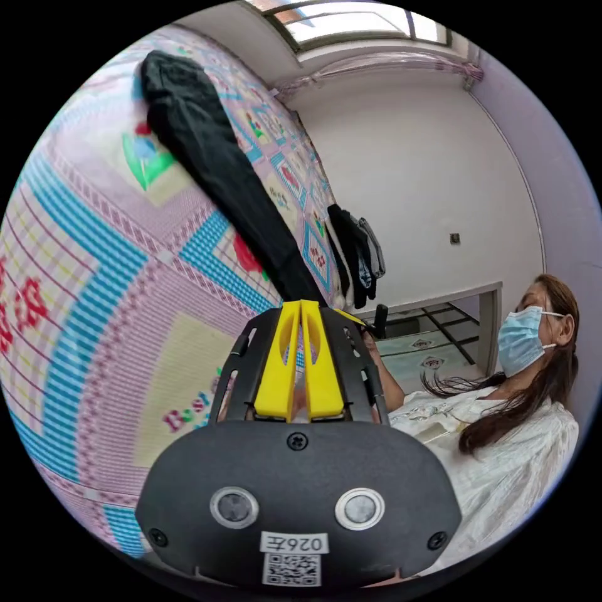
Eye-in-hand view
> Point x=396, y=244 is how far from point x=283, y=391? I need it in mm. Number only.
1355
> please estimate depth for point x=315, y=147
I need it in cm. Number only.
108.2
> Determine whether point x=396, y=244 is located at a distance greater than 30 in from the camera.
yes
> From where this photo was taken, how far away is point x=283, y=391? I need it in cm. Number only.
6.8
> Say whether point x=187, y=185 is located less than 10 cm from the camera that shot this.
no
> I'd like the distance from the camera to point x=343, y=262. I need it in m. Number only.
0.819
